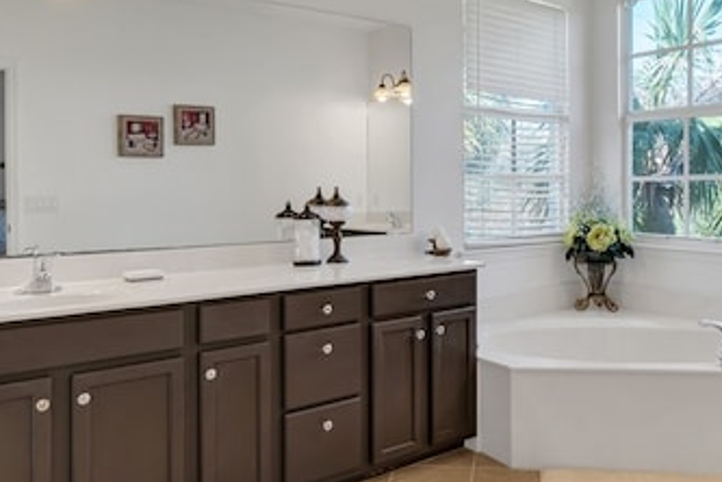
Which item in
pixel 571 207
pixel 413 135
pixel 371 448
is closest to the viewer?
pixel 371 448

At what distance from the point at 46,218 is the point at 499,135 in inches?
97.9

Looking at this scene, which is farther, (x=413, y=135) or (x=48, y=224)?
(x=413, y=135)

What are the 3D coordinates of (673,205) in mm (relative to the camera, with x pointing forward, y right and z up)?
(4050, 2003, 229)

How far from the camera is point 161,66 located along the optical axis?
2.92 metres

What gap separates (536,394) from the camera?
3105 mm

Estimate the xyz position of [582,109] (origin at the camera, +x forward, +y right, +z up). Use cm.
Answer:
(437, 152, 90)

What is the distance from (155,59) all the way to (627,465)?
2.77 metres

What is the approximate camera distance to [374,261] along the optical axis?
3.39 m

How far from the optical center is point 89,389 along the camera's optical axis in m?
2.32

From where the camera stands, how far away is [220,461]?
2.60m

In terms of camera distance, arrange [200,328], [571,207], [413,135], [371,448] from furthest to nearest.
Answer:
[571,207]
[413,135]
[371,448]
[200,328]

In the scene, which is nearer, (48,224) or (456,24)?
(48,224)

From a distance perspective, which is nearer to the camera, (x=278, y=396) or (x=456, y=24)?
(x=278, y=396)

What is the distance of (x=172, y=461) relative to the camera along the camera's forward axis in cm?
249

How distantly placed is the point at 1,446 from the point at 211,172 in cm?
132

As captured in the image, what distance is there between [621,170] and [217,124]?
106 inches

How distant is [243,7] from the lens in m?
3.07

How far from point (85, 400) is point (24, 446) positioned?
20 centimetres

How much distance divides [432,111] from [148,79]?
1.49 meters

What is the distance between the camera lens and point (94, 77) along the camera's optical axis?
279 cm

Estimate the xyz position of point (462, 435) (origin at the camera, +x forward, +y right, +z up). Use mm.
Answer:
(3300, 514, -947)

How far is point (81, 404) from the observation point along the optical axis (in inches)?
90.8
